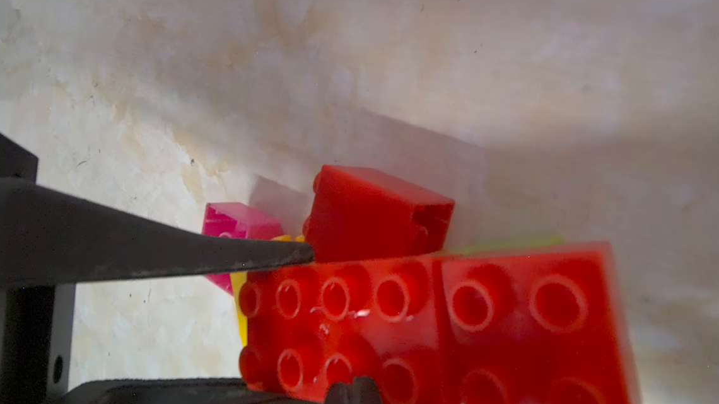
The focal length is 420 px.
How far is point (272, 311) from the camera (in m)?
0.120
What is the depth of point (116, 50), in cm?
31.2
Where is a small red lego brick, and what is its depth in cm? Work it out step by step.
Position in the image: (375, 217)
Endpoints: (311, 213), (449, 221)
Span in the image = √((449 - 311)² + (221 - 213)²) = 138 px
Physical span ≈ 4.9 cm
Distance from the camera = focal length × physical span / span in the image = 420 × 4.9 / 138 = 14.9 cm
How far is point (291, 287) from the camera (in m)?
0.115
